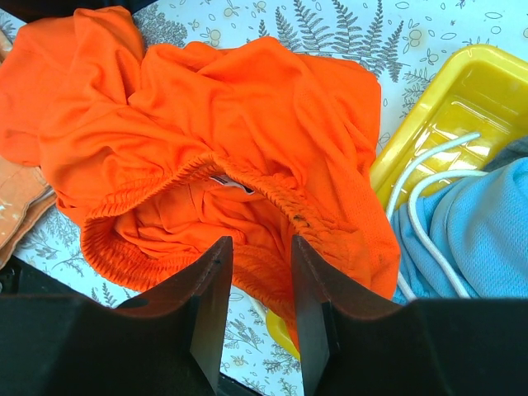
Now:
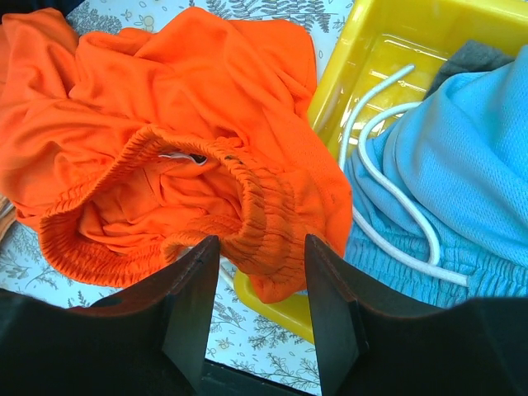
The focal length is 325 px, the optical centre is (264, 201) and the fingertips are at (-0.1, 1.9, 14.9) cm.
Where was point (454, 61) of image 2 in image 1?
[525, 142]
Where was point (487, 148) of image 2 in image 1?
out of view
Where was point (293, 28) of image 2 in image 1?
[364, 75]
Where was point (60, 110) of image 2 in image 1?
[121, 118]
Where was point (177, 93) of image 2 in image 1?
[236, 117]
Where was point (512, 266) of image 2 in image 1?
out of view
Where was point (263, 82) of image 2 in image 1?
[330, 132]
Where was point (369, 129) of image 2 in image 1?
[422, 187]
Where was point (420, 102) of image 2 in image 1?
[479, 173]
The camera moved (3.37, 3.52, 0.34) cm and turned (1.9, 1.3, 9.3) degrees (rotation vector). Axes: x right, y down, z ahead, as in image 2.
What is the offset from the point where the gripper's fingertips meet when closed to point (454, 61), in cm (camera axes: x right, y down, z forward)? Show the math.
Match in image 1: (525, 142)
Lens distortion: small
With the camera's turn undone = (525, 142) rotated by (-1.9, -1.3, -9.3) degrees = (500, 114)
Parallax in y = 114 − 61 = 53 px
Pixels from centre = 114 − 201 = -87 px
Depth = (focal length × move down − pixels from centre × move ahead) / parallax = (325 × 3.52 − (-87) × 0.34) / 53 = (1144 − (-29.58)) / 53 = 1173.58 / 53 = 22.1 cm
Right of the camera ≈ 13.2 cm
Down from the camera ≈ -9.7 cm
Offset = (right, down, depth) − fingertips = (13.2, -9.7, 22.1) − (-0.1, 1.9, 14.9) = (13.3, -11.6, 7.2) cm
Is that point where the fingertips would close? no
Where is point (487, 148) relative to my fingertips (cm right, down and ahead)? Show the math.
Match in image 1: out of view, so can't triangulate
Estimated depth ≈ 17.2 cm
Right of the camera ≈ 12.0 cm
Down from the camera ≈ -2.9 cm
Offset = (right, down, depth) − fingertips = (12.0, -2.9, 17.2) − (-0.1, 1.9, 14.9) = (12.1, -4.8, 2.3) cm
Is that point where the fingertips would close? no
